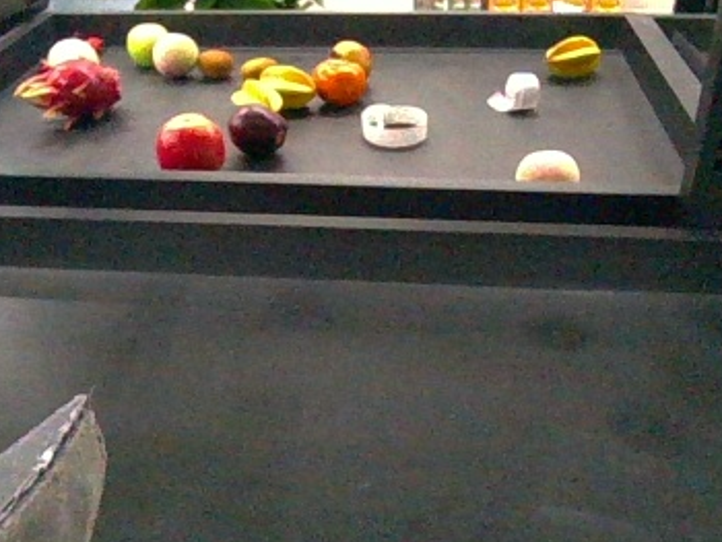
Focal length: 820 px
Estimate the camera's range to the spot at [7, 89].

141.1 centimeters

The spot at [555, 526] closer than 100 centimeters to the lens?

yes

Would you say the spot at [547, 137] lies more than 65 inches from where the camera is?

no

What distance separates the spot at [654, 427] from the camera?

72.1 centimeters

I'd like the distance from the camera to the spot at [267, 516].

65.0 centimeters

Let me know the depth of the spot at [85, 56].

136.8 centimeters

